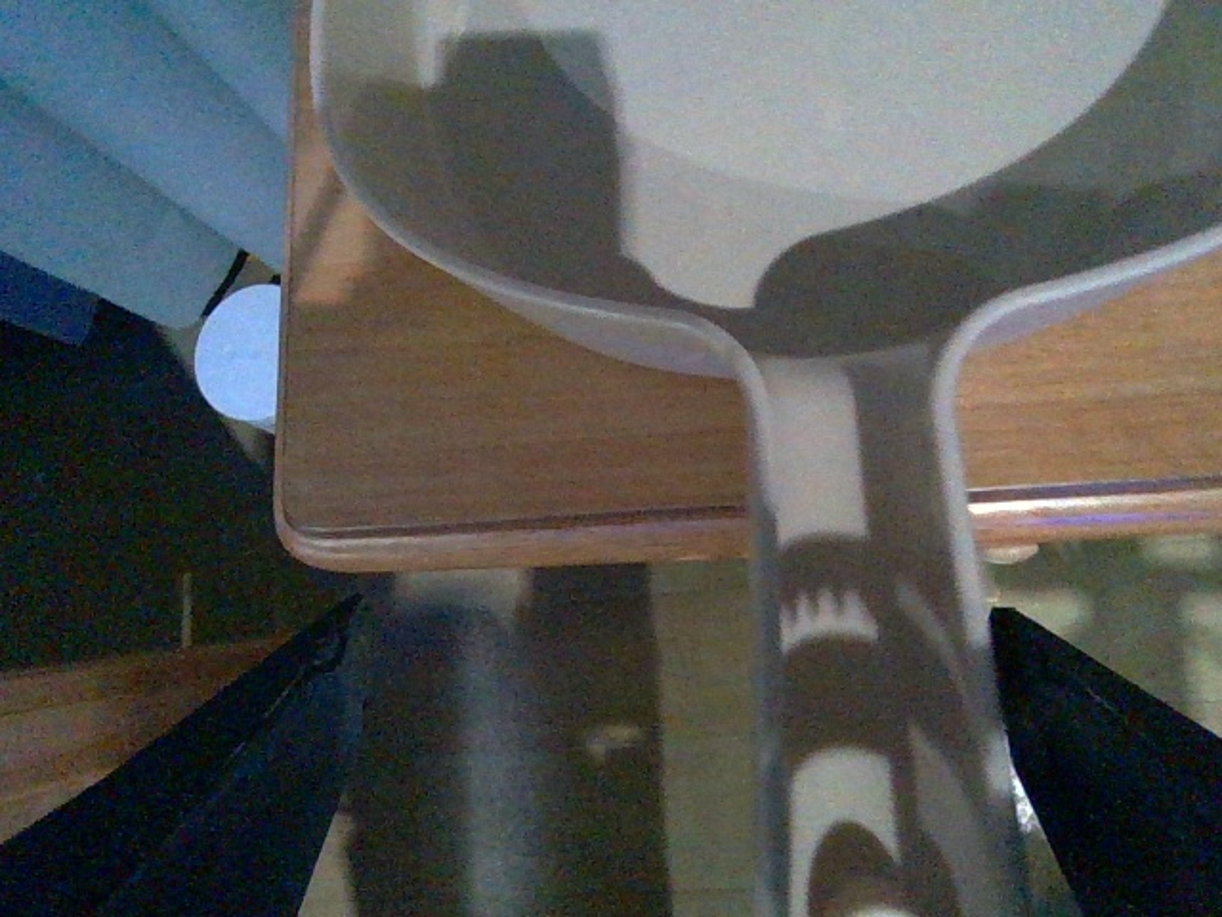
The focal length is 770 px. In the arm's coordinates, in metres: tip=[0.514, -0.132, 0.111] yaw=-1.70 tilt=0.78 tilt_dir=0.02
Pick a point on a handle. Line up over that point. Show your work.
Handle: at (871, 633)
Going straight down, the gripper lands at: (706, 655)
Gap right in the picture ≈ 0.024 m
Gap up in the picture ≈ -0.001 m
Picture right, in the arm's axes = (cos(yaw), sin(yaw)) = (cos(-1.70), sin(-1.70)) = (-0.129, -0.992)
Picture up, in the arm's axes = (-sin(yaw), cos(yaw)) = (0.992, -0.129)
Move = gap right * picture right + gap up * picture up = 0.024 * (-0.129, -0.992) + (-0.001) * (0.992, -0.129) = (-0.004, -0.024) m
New position = tip + move = (0.514, -0.132) + (-0.004, -0.024) = (0.510, -0.156) m
Length of the move = sqrt((-0.004)^2 + (-0.024)^2) = 0.024 m
Already lined up (within 0.02 m)? 0.024 >= 0.02, so no
